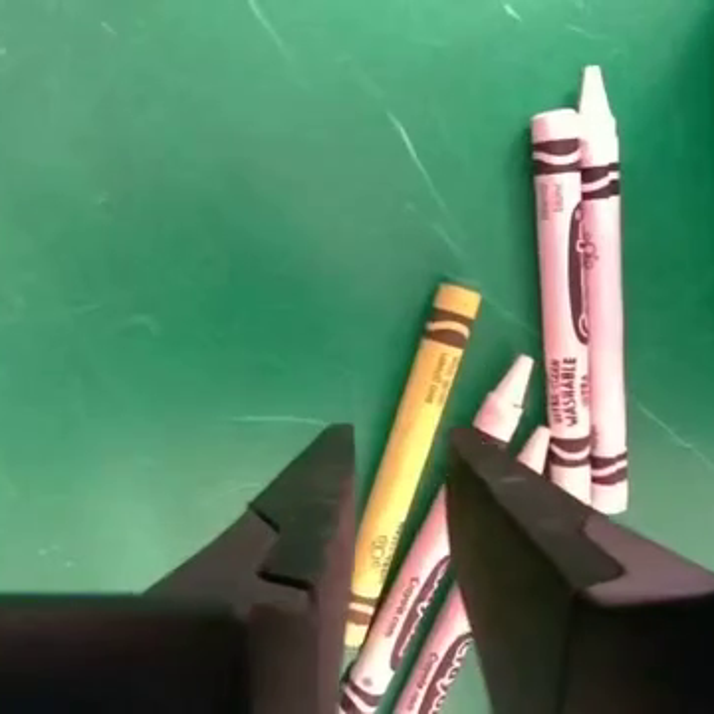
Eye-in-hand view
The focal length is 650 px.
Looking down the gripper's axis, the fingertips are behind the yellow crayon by 3 cm.
